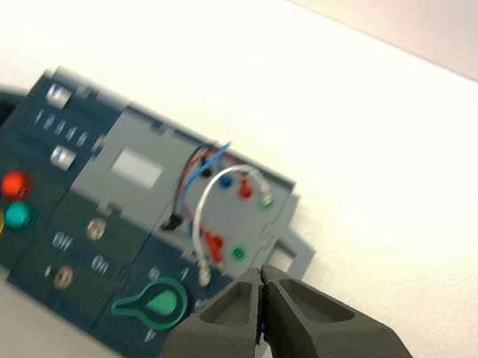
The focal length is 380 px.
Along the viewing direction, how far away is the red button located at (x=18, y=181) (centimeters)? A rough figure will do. 38
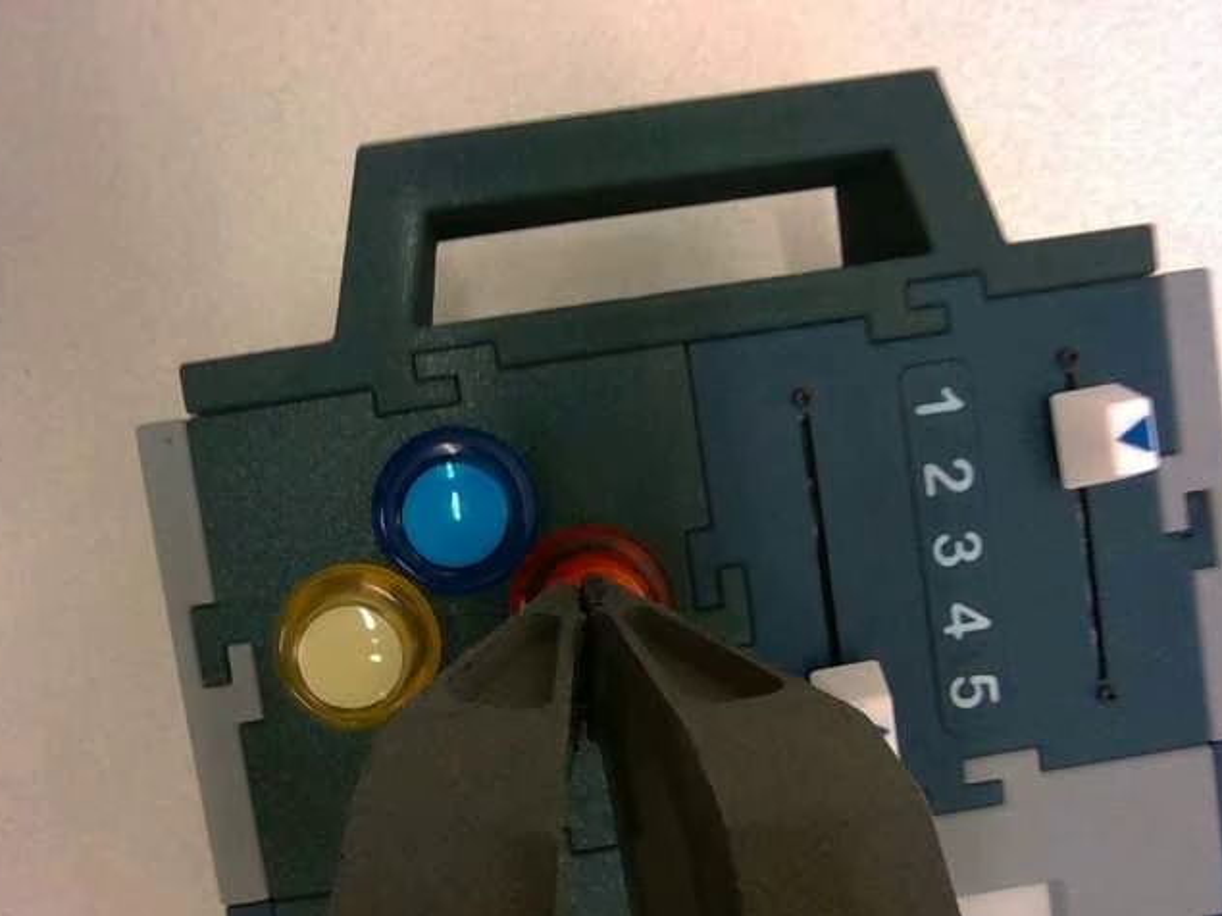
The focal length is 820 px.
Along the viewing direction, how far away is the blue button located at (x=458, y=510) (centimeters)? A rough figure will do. 16
